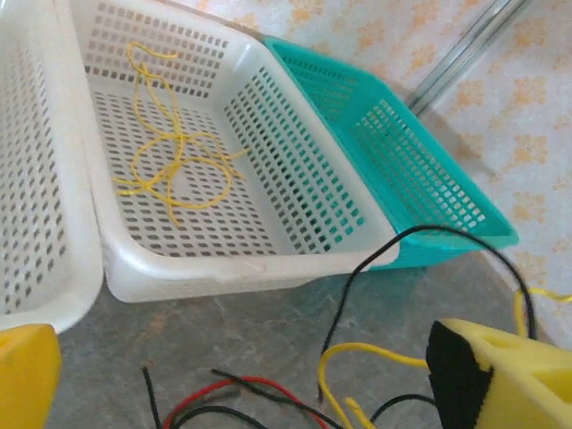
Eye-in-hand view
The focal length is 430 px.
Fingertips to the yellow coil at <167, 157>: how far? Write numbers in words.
Thirty-eight centimetres

